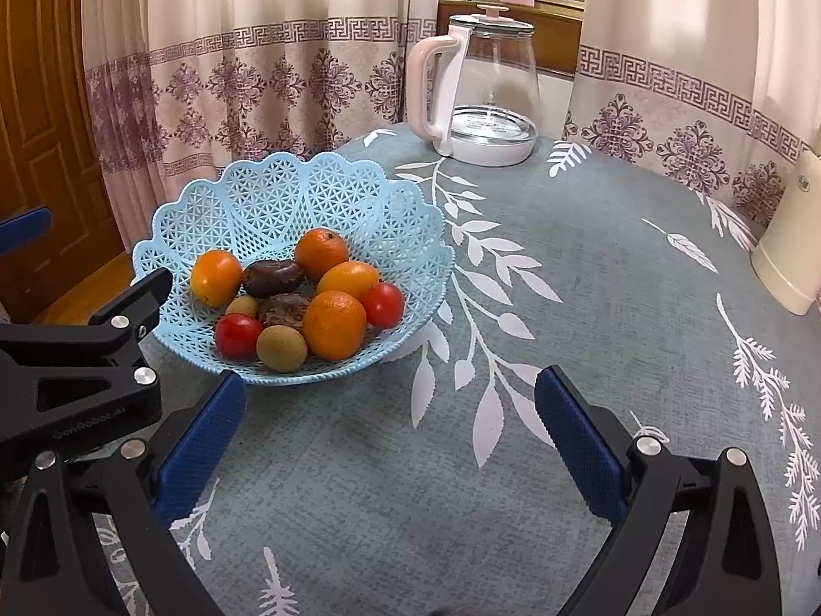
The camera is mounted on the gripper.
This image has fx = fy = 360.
the orange @ (336, 319) aperture needed (mm): 35
the orange @ (336, 319) distance from lens (mm): 192
the light blue lattice basket @ (258, 210) range from camera (mm): 298
